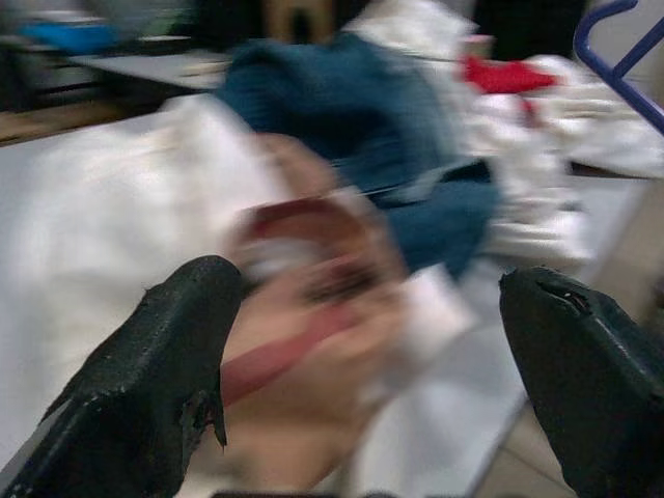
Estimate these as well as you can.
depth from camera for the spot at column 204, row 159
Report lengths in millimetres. approximately 252 millimeters
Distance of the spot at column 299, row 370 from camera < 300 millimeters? yes
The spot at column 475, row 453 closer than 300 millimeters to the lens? yes
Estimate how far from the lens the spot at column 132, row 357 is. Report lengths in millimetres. approximately 62 millimeters
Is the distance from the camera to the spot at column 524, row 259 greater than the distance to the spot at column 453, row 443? yes
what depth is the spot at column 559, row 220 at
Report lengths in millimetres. approximately 326 millimeters
